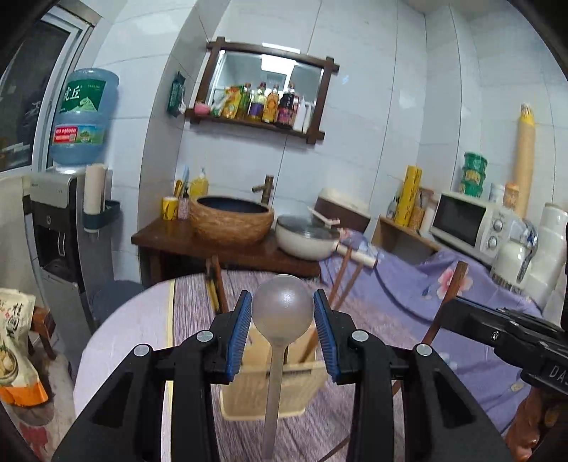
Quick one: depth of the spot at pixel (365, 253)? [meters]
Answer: 0.837 m
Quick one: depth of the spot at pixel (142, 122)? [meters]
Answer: 0.643 m
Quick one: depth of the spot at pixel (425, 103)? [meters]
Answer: 1.069 m
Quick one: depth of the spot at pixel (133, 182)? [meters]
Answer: 0.720 m
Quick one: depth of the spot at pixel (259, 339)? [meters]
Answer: 0.260 m
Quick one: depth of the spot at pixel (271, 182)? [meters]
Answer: 1.103 m
